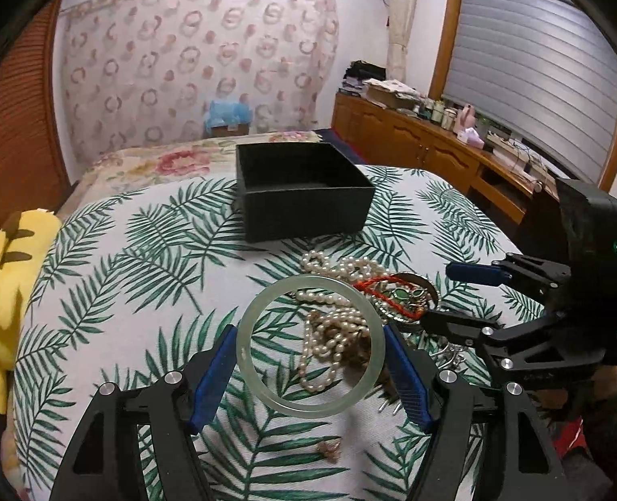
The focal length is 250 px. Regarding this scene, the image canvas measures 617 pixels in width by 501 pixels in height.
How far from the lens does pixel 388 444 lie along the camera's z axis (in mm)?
118

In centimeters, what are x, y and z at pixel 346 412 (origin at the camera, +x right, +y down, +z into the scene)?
(2.5, 10.5, 13.5)

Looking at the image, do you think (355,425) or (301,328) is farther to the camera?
(301,328)

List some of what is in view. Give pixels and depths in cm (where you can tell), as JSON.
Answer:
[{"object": "wooden cabinet", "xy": [432, 147], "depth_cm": 129.8}, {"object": "black open box", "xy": [303, 191], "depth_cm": 21.4}, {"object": "round table", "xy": [130, 272], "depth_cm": 19.2}, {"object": "small earring", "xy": [330, 451], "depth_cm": 11.2}, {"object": "yellow plush", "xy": [9, 288]}, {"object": "pale green jade bangle", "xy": [247, 352]}]

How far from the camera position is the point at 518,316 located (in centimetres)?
20.8

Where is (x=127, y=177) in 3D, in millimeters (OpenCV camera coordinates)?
(-809, -338, 859)

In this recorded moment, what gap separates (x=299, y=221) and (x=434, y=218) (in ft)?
0.697

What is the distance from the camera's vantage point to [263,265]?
220 mm

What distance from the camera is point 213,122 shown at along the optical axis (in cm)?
170.7

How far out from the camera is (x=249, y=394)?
137 mm

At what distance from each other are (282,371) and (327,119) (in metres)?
2.449

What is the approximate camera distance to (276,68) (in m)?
1.652

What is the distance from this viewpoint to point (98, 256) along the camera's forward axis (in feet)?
0.650

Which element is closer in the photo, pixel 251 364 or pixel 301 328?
pixel 251 364

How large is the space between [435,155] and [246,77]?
61.96 inches

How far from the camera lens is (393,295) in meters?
0.200

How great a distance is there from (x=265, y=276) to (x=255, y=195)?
70 mm

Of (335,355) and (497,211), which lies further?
(497,211)
